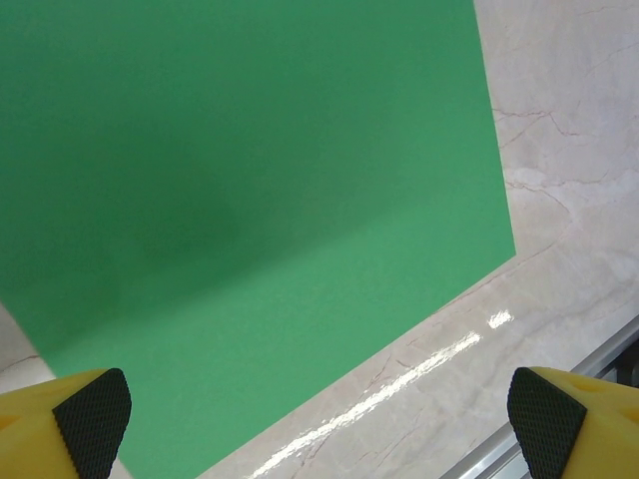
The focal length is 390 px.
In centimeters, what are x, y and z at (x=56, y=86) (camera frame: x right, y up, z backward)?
(-6.6, 4.0, -10.0)

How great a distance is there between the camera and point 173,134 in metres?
0.12

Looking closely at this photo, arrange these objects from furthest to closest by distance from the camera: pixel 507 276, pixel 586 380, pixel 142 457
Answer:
pixel 507 276
pixel 142 457
pixel 586 380

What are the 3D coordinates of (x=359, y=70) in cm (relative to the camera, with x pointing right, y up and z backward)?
(1.6, 6.0, -13.8)

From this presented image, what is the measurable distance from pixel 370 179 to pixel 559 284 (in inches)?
5.76

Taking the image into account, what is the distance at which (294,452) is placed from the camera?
0.16 metres

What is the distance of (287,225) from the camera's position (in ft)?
0.45

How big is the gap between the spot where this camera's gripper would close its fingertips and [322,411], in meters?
0.08

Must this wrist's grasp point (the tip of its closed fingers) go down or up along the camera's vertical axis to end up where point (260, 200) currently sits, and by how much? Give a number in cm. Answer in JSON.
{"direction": "up", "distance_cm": 4.9}

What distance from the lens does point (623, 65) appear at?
0.684 feet

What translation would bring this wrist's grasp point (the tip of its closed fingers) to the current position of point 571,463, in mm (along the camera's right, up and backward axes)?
(47, -6, 20)

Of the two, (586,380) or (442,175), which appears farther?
(442,175)

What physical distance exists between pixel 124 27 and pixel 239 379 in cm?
11.6

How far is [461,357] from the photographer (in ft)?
0.64

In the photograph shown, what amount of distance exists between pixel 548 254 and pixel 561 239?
13mm

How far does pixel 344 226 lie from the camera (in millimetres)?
148

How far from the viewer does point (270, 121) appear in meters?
0.13

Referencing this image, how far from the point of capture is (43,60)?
0.321 ft

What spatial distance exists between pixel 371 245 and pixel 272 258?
0.138 feet

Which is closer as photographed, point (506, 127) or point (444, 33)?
point (444, 33)

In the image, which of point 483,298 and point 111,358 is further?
point 483,298

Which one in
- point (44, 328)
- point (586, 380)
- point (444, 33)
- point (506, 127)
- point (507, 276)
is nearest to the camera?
point (586, 380)

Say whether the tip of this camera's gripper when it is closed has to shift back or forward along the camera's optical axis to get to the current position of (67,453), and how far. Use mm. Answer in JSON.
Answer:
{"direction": "back", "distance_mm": 20}

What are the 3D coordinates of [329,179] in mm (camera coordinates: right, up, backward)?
(6, 22, -141)

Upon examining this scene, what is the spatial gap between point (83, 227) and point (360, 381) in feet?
0.40

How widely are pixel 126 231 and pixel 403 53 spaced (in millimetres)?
115

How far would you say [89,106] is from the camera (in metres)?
0.10
